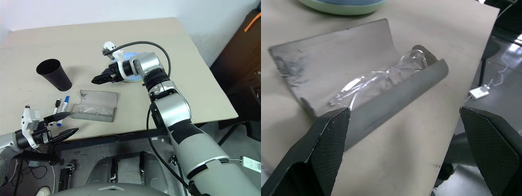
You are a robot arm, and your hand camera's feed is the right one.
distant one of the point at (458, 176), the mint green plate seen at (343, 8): the point at (458, 176)
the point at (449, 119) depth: 176 millimetres
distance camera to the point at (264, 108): 146 millimetres
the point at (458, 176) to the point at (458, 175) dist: 5 millimetres
